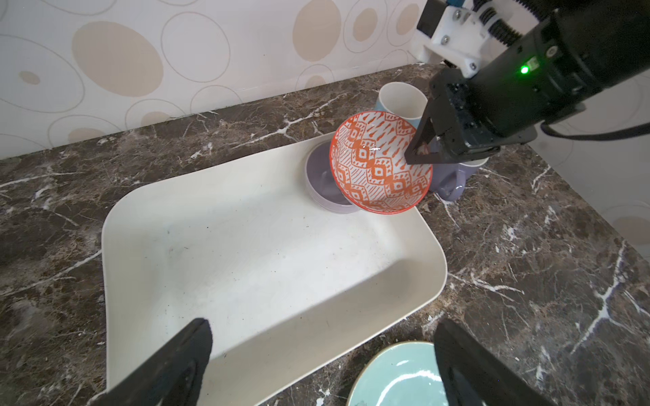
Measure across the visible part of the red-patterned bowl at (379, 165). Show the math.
Physical size ≈ 12.1 cm
Edges: (356, 114), (401, 212)
Size in pixels = √((401 - 356)² + (212 - 114)²) = 108 px
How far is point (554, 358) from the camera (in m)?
0.32
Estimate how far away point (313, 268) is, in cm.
33.2
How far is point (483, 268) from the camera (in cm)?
36.5
